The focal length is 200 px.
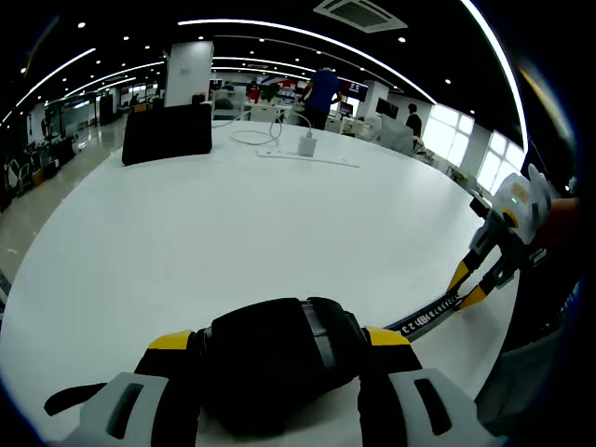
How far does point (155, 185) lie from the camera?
276mm

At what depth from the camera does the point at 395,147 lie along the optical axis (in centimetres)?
143.9

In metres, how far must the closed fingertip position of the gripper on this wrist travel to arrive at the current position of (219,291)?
0.077

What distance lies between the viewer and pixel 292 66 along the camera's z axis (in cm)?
454.7

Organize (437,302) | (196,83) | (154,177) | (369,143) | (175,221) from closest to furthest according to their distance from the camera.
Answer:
(437,302), (175,221), (154,177), (369,143), (196,83)

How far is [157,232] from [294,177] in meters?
0.266

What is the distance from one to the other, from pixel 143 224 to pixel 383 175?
1.990ft

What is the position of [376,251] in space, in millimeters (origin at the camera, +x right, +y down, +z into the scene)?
(118, 22, 241)

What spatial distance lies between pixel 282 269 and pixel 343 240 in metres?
0.096

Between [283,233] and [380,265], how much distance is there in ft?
0.412

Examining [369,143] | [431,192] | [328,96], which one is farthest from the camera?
[328,96]

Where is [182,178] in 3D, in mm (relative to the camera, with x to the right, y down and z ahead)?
(-183, -101, 307)

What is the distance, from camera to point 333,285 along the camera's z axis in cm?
18.8

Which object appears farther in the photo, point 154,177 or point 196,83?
point 196,83

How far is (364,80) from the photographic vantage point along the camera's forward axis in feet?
15.575

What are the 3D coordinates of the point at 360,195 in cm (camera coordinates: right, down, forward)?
(14.8, -8.0, 37.2)

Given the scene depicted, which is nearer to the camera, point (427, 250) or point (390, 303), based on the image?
point (390, 303)

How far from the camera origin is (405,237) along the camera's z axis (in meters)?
0.283

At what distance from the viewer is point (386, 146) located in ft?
4.608

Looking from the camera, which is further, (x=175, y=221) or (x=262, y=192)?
(x=262, y=192)

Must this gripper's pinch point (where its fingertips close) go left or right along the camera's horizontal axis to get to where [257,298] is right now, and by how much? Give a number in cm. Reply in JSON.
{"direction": "left", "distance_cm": 2.8}

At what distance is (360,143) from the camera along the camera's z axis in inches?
36.92

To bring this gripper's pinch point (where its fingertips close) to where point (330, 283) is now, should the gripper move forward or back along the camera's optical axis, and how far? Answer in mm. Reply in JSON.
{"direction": "forward", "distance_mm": 73}

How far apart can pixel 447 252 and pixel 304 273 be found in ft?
0.960

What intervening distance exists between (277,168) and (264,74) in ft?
22.264

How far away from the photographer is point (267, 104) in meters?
3.060

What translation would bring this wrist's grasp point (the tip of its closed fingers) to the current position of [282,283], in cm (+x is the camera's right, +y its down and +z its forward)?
(-0.7, -1.4, 6.4)
